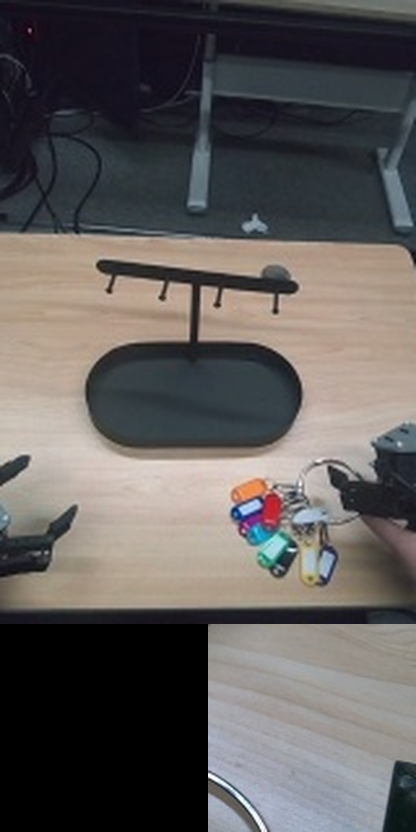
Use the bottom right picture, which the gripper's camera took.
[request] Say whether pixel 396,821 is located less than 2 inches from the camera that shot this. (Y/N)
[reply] N.
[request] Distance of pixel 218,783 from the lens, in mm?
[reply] 138 millimetres.
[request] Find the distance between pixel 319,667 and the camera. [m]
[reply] 0.180 metres.
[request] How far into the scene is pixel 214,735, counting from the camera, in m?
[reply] 0.150 metres.
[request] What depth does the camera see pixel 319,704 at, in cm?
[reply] 17.0 centimetres.
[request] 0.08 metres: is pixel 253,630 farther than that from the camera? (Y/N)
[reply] Y.
